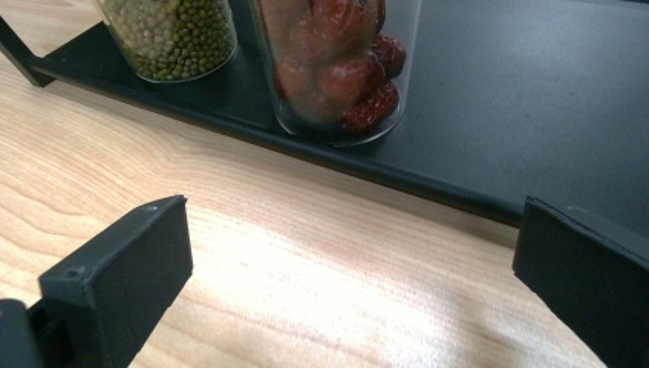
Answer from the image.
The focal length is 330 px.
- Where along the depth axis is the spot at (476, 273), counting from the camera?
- Roughly 11.8cm from the viewpoint.
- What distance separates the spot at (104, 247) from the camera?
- Maybe 6.2cm.
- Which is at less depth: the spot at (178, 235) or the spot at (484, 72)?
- That would be the spot at (178, 235).
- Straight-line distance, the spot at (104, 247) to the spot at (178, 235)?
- ~2.1cm
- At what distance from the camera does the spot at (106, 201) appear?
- I'd estimate 14.9cm.
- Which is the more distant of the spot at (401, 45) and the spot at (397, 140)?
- The more distant is the spot at (397, 140).
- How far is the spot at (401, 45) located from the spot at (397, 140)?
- Best guess: 4.0cm.
